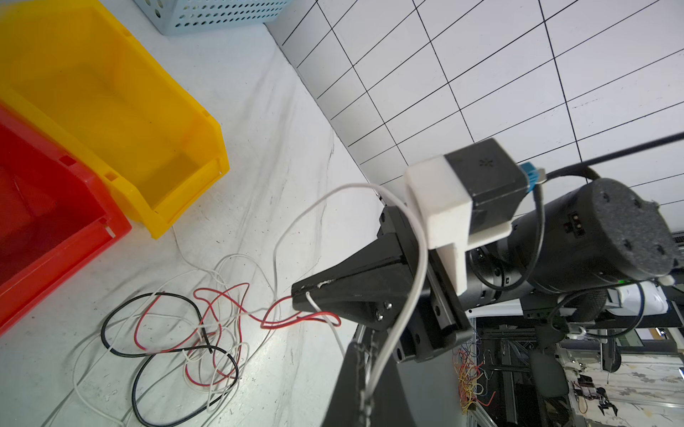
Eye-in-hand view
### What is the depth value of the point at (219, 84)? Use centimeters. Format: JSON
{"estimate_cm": 37.9}

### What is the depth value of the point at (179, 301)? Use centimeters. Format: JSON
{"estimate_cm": 27.0}

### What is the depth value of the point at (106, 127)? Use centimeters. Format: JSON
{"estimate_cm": 25.7}

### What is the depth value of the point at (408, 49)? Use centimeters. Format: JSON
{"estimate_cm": 49.1}

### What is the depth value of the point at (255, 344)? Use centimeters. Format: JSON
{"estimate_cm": 32.2}

